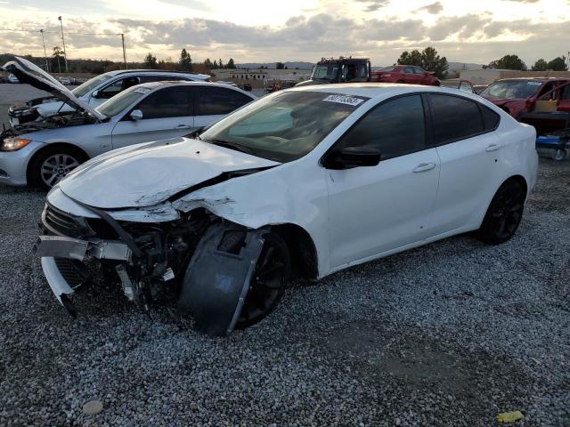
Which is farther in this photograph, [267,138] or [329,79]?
[329,79]

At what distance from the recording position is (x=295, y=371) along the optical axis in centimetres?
279

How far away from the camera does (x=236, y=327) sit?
313cm

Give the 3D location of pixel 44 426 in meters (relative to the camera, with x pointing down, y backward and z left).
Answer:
(1.05, -2.32, 1.18)

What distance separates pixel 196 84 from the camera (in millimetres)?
7473

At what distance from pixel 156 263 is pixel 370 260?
174 centimetres

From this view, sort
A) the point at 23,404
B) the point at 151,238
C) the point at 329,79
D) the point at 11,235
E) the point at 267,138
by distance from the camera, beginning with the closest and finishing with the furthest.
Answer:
1. the point at 23,404
2. the point at 151,238
3. the point at 267,138
4. the point at 11,235
5. the point at 329,79

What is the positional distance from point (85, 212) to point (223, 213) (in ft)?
2.79

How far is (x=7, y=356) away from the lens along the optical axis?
2.83 meters

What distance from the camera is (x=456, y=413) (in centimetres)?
252

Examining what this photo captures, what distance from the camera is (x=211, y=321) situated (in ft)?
9.55

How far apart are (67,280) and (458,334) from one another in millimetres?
2644

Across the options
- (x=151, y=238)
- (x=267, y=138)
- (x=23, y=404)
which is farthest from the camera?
(x=267, y=138)

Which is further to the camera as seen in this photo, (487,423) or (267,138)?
(267,138)

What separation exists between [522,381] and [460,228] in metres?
1.85

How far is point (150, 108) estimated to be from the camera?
7.08 m

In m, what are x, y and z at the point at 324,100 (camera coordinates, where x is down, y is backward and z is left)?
(-0.95, -3.95, -0.33)

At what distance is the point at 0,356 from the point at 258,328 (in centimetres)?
158

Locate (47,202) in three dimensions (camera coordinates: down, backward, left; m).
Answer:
(-0.08, -3.30, 1.67)

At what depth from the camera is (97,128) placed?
6645 mm

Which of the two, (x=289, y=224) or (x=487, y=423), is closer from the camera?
(x=487, y=423)

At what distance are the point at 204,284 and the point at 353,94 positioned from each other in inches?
80.8

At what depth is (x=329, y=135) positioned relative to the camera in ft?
11.5
